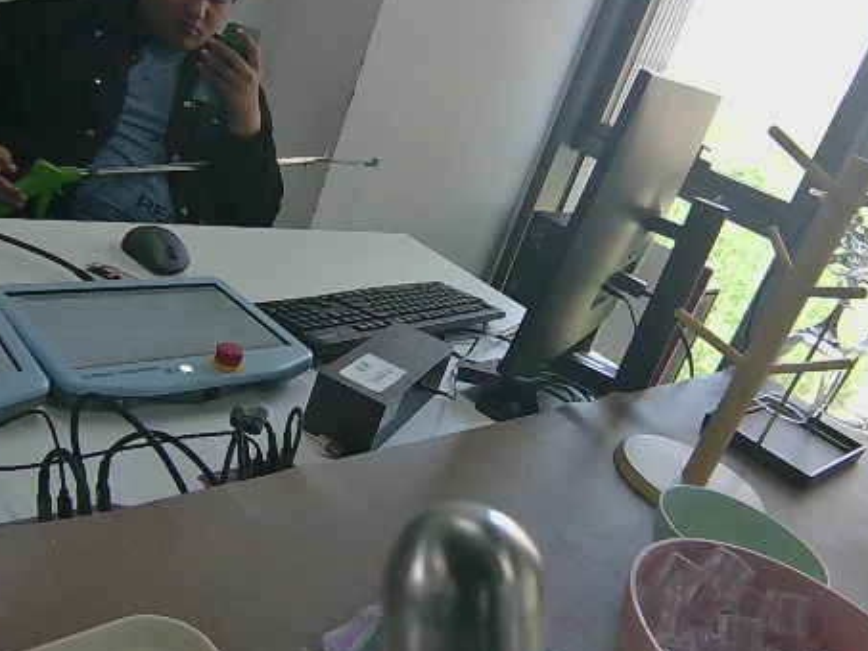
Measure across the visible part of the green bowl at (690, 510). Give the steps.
Real size ≈ 12.4 cm
Opposite edges: (659, 508), (807, 546)
Size in pixels = √((807 - 659)² + (546 - 508)²) = 153 px
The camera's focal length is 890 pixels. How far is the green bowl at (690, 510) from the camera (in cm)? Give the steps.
Distance from the camera = focal length × real size / size in pixels = 890 × 12.4 / 153 = 72.1 cm
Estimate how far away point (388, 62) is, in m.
2.297
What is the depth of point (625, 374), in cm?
111.9
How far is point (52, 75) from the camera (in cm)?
163.5
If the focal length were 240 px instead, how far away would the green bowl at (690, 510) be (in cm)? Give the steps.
Distance from the camera = focal length × real size / size in pixels = 240 × 12.4 / 153 = 19.5 cm
